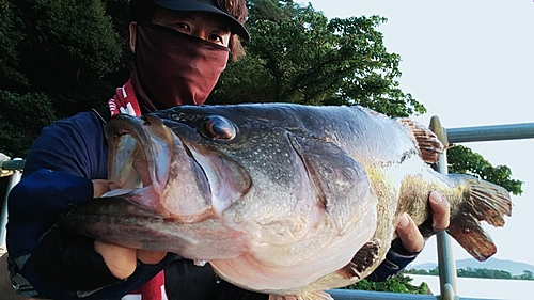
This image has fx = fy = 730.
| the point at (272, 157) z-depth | 891 mm |
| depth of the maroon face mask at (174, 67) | 1241 mm |
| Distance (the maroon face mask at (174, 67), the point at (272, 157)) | 414 mm |
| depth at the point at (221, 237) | 813 mm |
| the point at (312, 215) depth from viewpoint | 887 mm |
